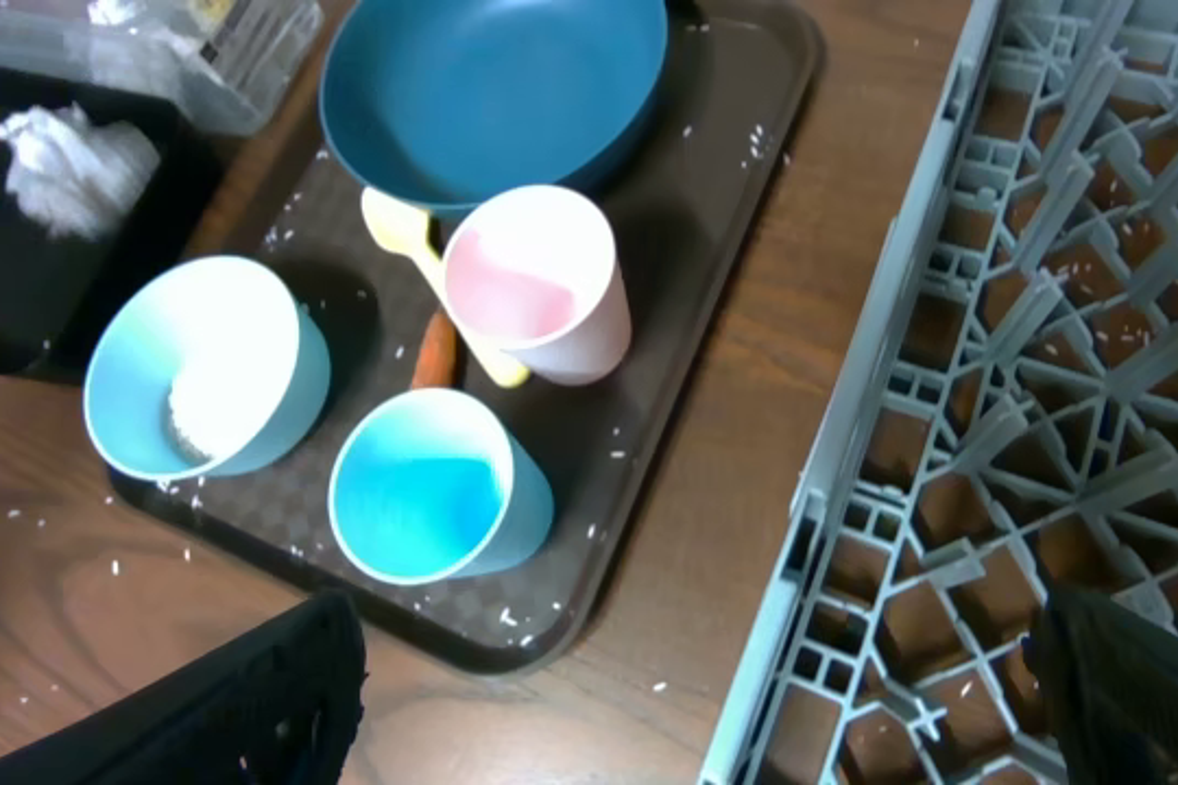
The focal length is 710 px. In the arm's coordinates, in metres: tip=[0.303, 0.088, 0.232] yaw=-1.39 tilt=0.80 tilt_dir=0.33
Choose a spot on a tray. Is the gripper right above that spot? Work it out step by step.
Tray: at (500, 620)
Where the gripper would land: (752, 654)
Error right in the picture ≈ -0.127 m
Error up in the picture ≈ 0.014 m
Picture right, in the arm's axes = (cos(yaw), sin(yaw)) = (cos(-1.39), sin(-1.39)) = (0.180, -0.984)
Picture up, in the arm's axes = (-sin(yaw), cos(yaw)) = (0.984, 0.180)
Move = error right * picture right + error up * picture up = -0.127 * (0.180, -0.984) + 0.014 * (0.984, 0.180) = (-0.009, 0.127) m
Goal = tip + move = (0.303, 0.088) + (-0.009, 0.127) = (0.294, 0.215) m
Distance to move = sqrt((-0.009)^2 + 0.127^2) = 0.127 m
Lined up (within 0.02 m)? 0.127 >= 0.02, so no
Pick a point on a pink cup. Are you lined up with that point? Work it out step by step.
Pink cup: at (533, 280)
Where the gripper would land: (752, 654)
Error right in the picture ≈ -0.106 m
Error up in the picture ≈ 0.171 m
Picture right, in the arm's axes = (cos(yaw), sin(yaw)) = (cos(-1.39), sin(-1.39)) = (0.180, -0.984)
Picture up, in the arm's axes = (-sin(yaw), cos(yaw)) = (0.984, 0.180)
Move = error right * picture right + error up * picture up = -0.106 * (0.180, -0.984) + 0.171 * (0.984, 0.180) = (0.149, 0.135) m
Goal = tip + move = (0.303, 0.088) + (0.149, 0.135) = (0.452, 0.223) m
Distance to move = sqrt(0.149^2 + 0.135^2) = 0.201 m
Lined up (within 0.02 m)? 0.201 >= 0.02, so no
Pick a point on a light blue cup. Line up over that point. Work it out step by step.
Light blue cup: at (214, 312)
Where the gripper would land: (752, 654)
Error right in the picture ≈ -0.298 m
Error up in the picture ≈ 0.175 m
Picture right, in the arm's axes = (cos(yaw), sin(yaw)) = (cos(-1.39), sin(-1.39)) = (0.180, -0.984)
Picture up, in the arm's axes = (-sin(yaw), cos(yaw)) = (0.984, 0.180)
Move = error right * picture right + error up * picture up = -0.298 * (0.180, -0.984) + 0.175 * (0.984, 0.180) = (0.119, 0.325) m
Goal = tip + move = (0.303, 0.088) + (0.119, 0.325) = (0.422, 0.413) m
Distance to move = sqrt(0.119^2 + 0.325^2) = 0.346 m
Lined up before moving (within 0.02 m)? 0.346 >= 0.02, so no
